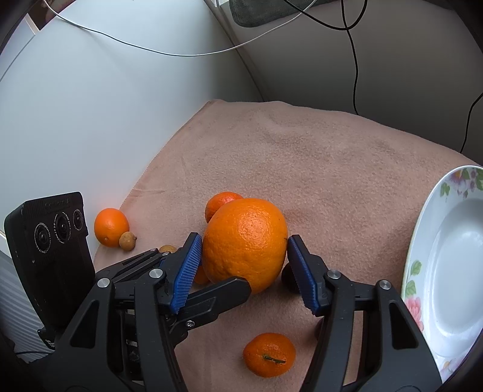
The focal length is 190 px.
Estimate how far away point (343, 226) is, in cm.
13.3
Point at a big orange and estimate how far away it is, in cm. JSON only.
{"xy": [245, 244], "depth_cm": 9.9}
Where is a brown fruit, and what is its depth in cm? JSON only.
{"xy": [126, 240], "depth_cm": 22.7}
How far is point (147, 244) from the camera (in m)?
0.225
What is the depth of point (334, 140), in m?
0.176
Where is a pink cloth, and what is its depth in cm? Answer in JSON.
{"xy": [317, 169], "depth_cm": 16.9}
